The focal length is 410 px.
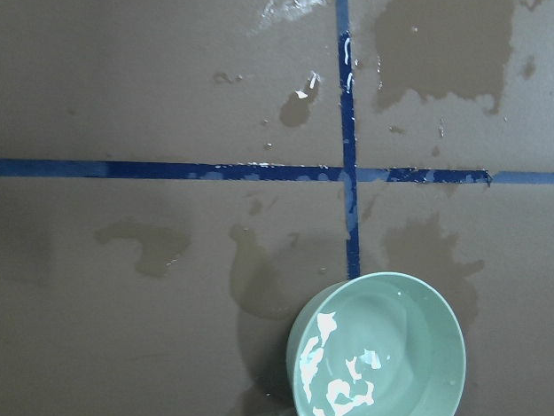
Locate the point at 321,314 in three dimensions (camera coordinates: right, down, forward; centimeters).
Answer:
(2.9, 7.0, 27.2)

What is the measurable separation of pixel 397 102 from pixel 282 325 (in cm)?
18.2

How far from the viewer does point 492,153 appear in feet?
1.093

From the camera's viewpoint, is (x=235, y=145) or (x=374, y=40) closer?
(x=235, y=145)

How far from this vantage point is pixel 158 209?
0.252 m

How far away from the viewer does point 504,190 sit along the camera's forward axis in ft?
1.102

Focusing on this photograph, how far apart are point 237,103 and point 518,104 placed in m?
0.240

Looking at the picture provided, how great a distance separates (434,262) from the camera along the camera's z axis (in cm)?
31.3

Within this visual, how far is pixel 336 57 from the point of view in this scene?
29.3cm

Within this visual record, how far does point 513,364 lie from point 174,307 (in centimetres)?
27.5

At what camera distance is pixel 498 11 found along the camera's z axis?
341 millimetres

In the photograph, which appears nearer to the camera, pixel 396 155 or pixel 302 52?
pixel 302 52

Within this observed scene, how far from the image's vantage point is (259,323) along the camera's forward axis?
26.9 centimetres

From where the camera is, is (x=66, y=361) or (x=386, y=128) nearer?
(x=66, y=361)

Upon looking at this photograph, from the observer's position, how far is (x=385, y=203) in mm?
301

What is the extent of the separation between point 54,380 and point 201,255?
0.107 metres

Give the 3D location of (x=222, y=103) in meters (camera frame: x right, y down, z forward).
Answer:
(-0.035, -0.067, 0.266)

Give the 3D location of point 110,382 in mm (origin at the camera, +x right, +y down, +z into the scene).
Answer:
(-97, 102, 240)

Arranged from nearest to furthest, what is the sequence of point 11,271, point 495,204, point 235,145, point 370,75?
point 11,271 < point 235,145 < point 370,75 < point 495,204

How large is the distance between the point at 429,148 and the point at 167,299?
0.715 ft

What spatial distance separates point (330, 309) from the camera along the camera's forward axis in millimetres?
273

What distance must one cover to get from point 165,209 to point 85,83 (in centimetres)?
8.6

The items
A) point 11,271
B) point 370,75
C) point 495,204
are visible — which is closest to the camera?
point 11,271
